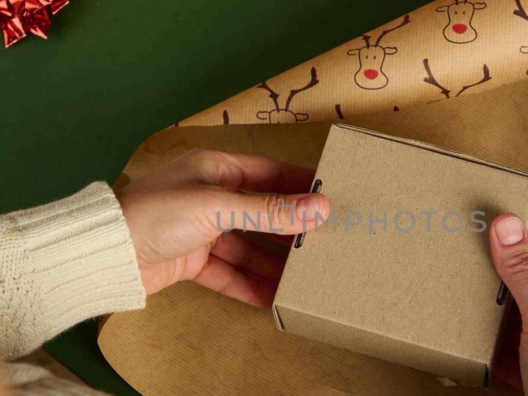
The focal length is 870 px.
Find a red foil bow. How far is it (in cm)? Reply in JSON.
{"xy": [23, 2], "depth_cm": 57.1}
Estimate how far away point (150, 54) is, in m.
0.58
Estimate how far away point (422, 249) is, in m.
0.46
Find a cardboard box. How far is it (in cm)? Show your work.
Location: (405, 253)
Opposite edges: (384, 358), (425, 143)
Size in the image = sqrt((425 - 384)^2 + (358 - 143)^2) = 219 px
True size ≈ 11.6 cm
Depth = focal length * true size / size in the image = 870 * 11.6 / 219 = 46.1 cm
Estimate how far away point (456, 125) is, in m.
0.55
